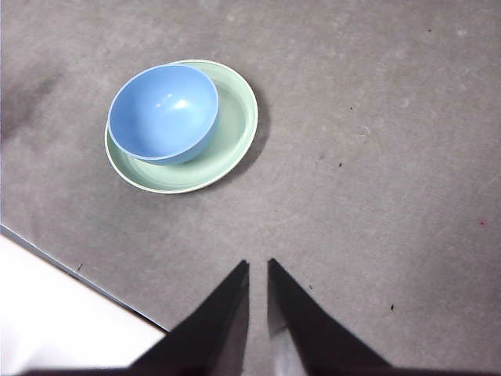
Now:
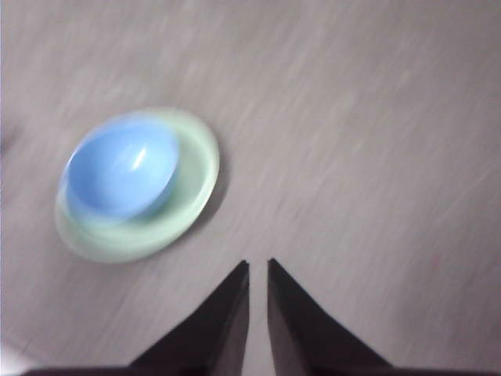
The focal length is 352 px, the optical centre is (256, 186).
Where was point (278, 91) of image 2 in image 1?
[324, 39]
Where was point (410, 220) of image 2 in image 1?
[454, 180]
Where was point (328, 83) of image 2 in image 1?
[378, 32]
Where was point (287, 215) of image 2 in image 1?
[326, 168]
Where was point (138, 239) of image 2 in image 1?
[179, 181]
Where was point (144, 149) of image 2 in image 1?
[185, 92]
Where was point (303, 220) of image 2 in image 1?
[342, 174]
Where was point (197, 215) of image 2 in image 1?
[236, 162]
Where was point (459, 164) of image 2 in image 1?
out of view
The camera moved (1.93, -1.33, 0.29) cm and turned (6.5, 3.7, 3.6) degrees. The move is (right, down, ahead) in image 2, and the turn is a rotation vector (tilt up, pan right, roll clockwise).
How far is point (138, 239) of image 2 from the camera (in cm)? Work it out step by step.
Same point in image 1: (179, 181)
Lens distortion: small
Corrected for the turn = (179, 181) rotated by (-6.5, -3.7, -3.6) degrees = (155, 227)
Shift in x = 155 − 138 = 17 px
Pixels from centre = 155 − 256 = -101 px
Depth = (focal length × move right − pixels from centre × move ahead) ÷ shift = (352 × 1.93 − (-101) × 0.29) ÷ 17 = (679.36 − (-29.29)) ÷ 17 = 708.65 ÷ 17 = 41.7 cm
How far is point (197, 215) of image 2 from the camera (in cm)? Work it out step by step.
Same point in image 1: (236, 162)
Lens distortion: small
Corrected for the turn = (236, 162) rotated by (-6.5, -3.7, -3.6) degrees = (213, 204)
Shift in x = 213 − 197 = 16 px
Pixels from centre = 213 − 256 = -43 px
Depth = (focal length × move right − pixels from centre × move ahead) ÷ shift = (352 × 1.93 − (-43) × 0.29) ÷ 16 = (679.36 − (-12.47)) ÷ 16 = 691.83 ÷ 16 = 43.2 cm
